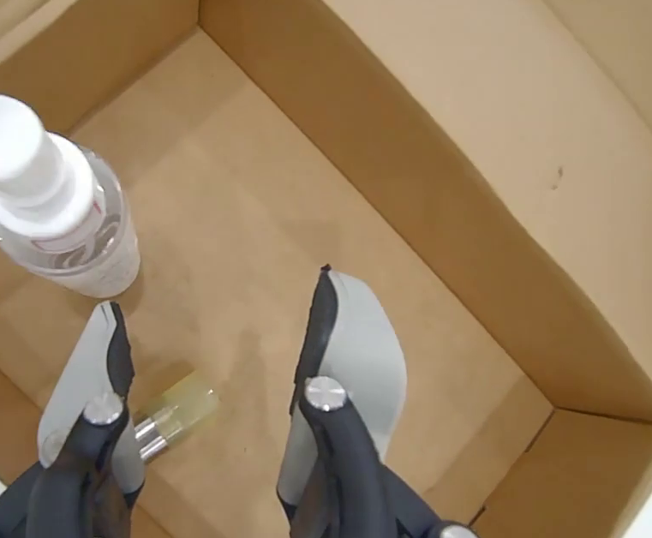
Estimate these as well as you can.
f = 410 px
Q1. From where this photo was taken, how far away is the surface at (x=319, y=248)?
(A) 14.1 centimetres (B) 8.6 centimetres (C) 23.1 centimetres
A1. C

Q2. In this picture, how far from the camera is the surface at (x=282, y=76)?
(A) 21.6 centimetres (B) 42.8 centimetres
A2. A

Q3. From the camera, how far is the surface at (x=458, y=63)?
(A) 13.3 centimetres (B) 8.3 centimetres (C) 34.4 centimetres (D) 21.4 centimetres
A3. D

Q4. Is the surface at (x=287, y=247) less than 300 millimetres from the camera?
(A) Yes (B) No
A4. A

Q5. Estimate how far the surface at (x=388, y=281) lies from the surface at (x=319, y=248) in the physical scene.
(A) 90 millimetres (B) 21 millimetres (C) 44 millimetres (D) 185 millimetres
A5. C

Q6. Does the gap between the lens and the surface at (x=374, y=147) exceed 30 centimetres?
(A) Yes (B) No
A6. B

